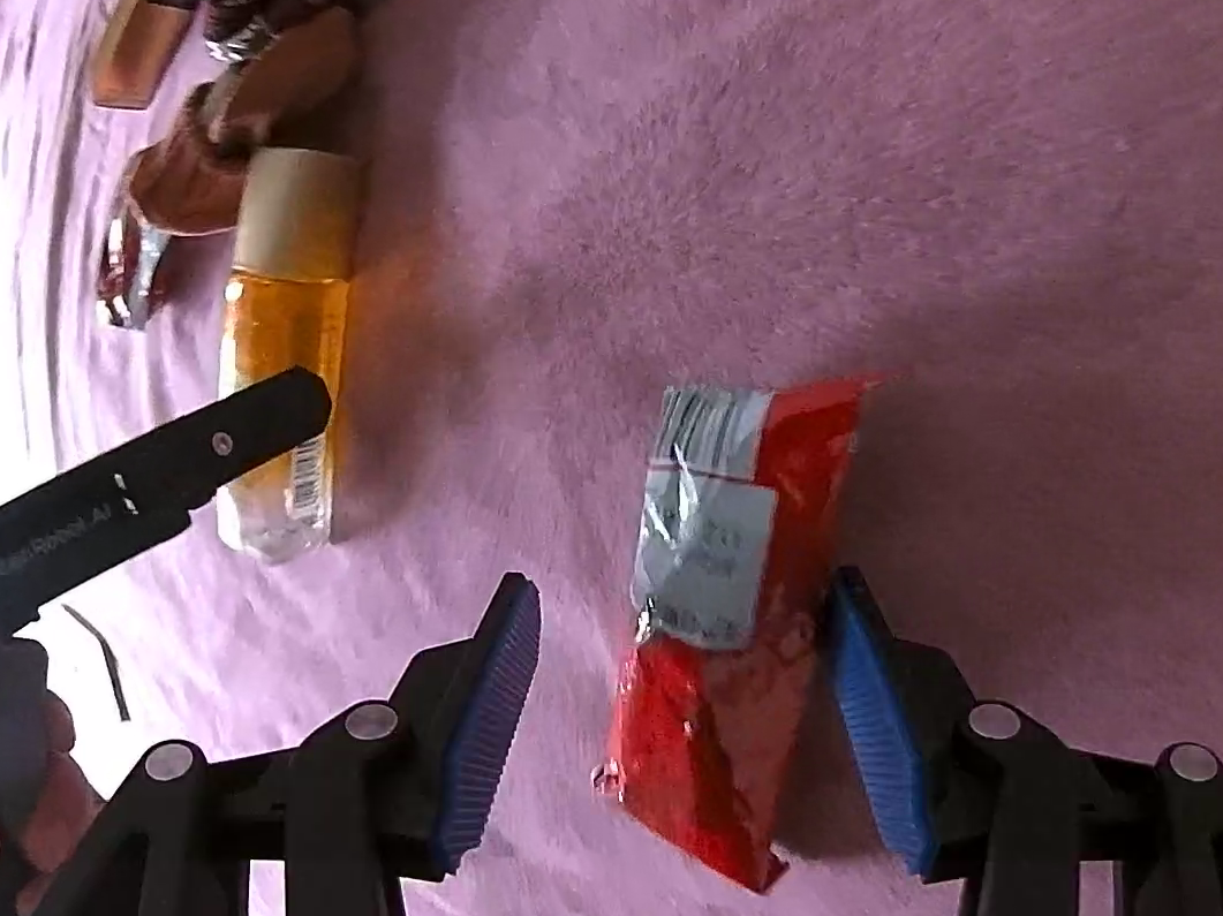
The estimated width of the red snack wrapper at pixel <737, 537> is 32mm.
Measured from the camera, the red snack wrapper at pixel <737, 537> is 108mm away.
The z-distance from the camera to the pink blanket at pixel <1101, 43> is 95mm.
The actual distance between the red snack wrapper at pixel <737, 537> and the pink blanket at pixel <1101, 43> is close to 106mm.
